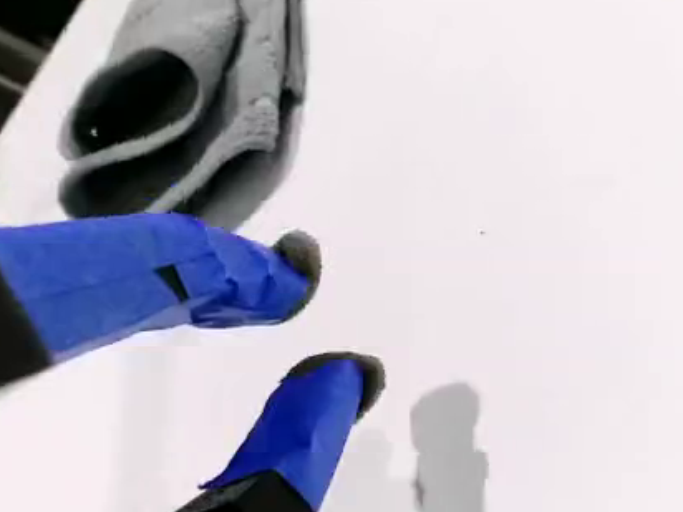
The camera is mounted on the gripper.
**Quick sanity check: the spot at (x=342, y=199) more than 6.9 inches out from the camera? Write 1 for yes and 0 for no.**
1

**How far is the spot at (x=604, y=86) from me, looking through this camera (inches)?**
6.1

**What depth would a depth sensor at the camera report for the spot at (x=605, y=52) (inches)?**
6.3

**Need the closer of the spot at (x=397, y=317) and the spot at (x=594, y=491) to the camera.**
spot at (x=594, y=491)

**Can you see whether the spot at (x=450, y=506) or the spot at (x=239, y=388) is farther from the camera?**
spot at (x=239, y=388)

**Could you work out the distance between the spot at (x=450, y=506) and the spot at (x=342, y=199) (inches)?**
4.1

